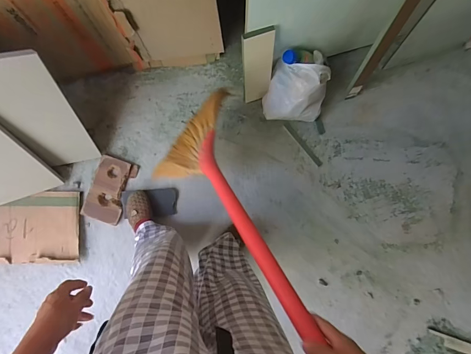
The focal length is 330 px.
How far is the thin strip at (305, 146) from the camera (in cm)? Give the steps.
Opposite edges: (284, 122), (321, 166)
Physical span ≈ 20.8 cm
Apparent span = √((321 − 284)² + (166 − 122)²) = 57 px
Distance = focal length × physical span ÷ apparent span = 330 × 20.8 ÷ 57 = 120.4 cm
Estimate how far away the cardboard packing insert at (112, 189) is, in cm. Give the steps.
Opposite edges: (121, 159), (98, 220)
Physical span ≈ 22.9 cm
Apparent span = √((121 − 98)² + (220 − 159)²) = 65 px
Distance = focal length × physical span ÷ apparent span = 330 × 22.9 ÷ 65 = 116.3 cm
